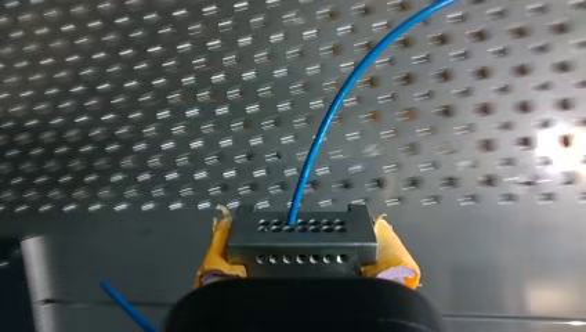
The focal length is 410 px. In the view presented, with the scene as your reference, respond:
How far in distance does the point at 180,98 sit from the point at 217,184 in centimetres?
5.9

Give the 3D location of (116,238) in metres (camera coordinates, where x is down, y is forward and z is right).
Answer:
(0.041, 0.283, -0.120)

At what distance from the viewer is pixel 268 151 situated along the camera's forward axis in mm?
254

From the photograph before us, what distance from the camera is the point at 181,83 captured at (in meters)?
0.260

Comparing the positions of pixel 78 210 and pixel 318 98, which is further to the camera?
pixel 78 210

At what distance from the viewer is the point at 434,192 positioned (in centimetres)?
23.7

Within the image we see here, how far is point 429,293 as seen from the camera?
244 mm

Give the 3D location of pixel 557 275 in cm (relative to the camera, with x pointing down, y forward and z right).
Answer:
(5.4, 22.9, 14.4)

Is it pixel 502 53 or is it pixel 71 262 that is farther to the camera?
pixel 71 262

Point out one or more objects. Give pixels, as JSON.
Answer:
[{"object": "connector", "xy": [301, 234]}, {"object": "blue cable", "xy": [329, 118]}]

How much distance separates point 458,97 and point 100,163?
22.7 centimetres

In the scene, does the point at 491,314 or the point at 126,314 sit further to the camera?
the point at 126,314

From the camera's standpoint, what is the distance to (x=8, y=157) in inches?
11.49

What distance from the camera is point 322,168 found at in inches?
9.78

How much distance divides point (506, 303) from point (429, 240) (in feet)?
0.180

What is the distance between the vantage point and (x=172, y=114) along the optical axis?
264 millimetres

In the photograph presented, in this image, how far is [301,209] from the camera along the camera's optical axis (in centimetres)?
25.4
